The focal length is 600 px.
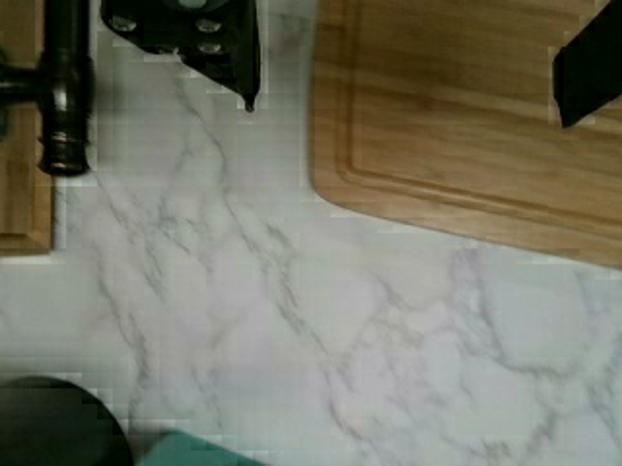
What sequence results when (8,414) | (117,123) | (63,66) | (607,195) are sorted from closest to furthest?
(63,66) → (8,414) → (607,195) → (117,123)

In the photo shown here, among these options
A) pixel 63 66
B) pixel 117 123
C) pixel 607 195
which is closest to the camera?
pixel 63 66

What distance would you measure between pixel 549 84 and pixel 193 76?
0.20 m

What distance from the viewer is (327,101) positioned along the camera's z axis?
342mm

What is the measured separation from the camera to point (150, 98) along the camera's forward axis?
36.8 cm

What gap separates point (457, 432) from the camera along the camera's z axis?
356 millimetres

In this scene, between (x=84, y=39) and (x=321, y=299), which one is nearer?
(x=84, y=39)

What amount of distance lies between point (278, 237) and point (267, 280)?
0.03 metres

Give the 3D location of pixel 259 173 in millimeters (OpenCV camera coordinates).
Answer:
(-31, -36, 363)

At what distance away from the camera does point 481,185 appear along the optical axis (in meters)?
0.34

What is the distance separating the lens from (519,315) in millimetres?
352

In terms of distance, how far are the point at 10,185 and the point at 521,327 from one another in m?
0.30

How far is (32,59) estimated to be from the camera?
33.7cm

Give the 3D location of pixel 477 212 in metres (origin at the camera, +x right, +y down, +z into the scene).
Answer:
(0.093, -0.011, 0.340)

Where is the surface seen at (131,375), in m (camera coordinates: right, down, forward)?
(-0.112, 0.089, 0.371)

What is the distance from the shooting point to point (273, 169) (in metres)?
0.36

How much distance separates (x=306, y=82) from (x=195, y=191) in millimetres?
94

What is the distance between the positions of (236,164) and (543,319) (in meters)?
0.20

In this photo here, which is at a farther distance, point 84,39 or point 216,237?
point 216,237

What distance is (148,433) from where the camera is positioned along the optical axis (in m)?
0.37

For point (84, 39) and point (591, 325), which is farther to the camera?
point (591, 325)

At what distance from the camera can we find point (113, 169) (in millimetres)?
370

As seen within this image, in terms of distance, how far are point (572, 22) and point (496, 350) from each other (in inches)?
7.37
